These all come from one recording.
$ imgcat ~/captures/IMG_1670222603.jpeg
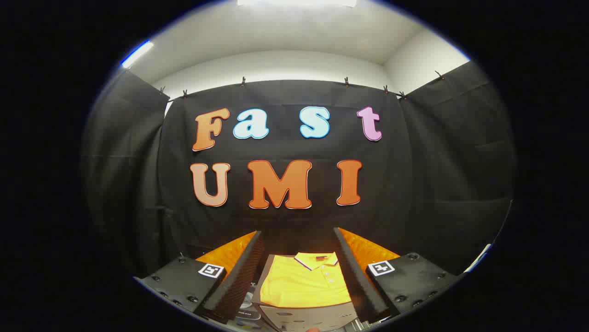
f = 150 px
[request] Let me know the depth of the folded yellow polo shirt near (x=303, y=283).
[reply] 33.2 centimetres
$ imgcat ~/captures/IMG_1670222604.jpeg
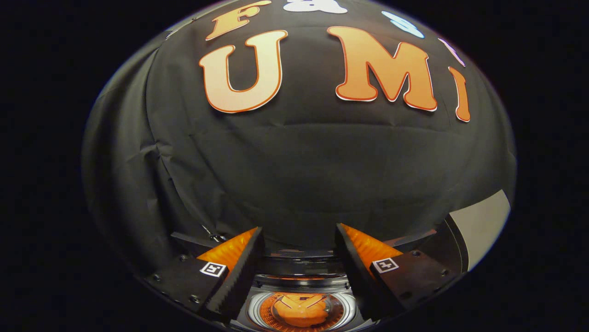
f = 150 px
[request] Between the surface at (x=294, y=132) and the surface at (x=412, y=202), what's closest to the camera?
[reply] The surface at (x=294, y=132)
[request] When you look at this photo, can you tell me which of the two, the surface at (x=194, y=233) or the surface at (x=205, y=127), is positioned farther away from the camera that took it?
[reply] The surface at (x=194, y=233)
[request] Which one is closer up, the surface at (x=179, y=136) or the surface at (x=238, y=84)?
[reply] The surface at (x=238, y=84)
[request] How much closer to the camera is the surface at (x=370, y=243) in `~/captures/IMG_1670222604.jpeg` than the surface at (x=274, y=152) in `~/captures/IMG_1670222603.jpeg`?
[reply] 77.3 centimetres
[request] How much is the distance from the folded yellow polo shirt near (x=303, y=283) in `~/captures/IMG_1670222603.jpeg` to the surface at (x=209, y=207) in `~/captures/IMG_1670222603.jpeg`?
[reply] 79.2 centimetres
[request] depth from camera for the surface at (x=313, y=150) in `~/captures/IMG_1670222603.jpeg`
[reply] 88.7 centimetres
